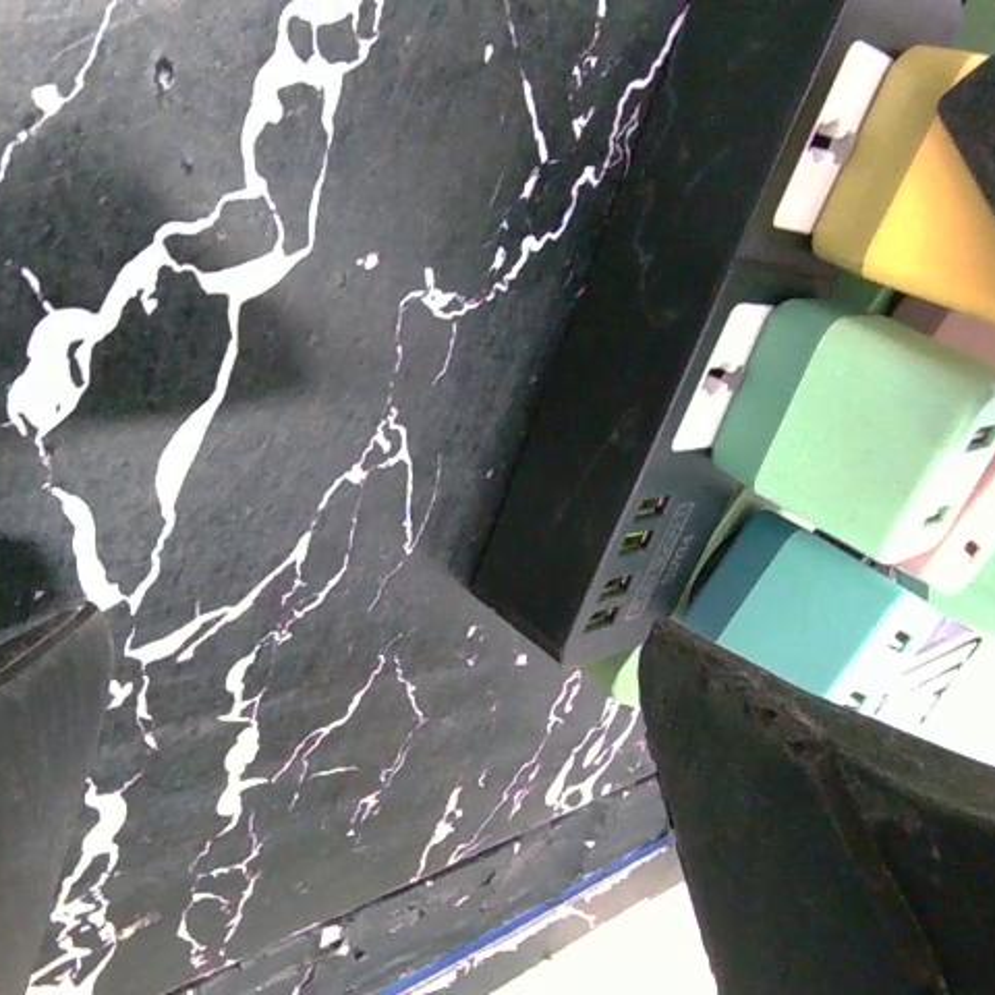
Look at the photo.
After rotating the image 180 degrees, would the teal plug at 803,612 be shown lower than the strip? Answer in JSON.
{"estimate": "no"}
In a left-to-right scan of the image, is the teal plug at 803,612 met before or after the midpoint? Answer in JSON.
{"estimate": "after"}
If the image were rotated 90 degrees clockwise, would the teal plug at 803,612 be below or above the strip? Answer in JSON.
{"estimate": "below"}
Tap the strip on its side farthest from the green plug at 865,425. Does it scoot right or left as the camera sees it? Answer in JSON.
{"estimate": "right"}
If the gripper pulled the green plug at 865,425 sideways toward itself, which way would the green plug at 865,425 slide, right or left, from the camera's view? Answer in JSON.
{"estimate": "left"}
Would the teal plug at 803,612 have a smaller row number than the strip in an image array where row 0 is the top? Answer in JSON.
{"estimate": "no"}
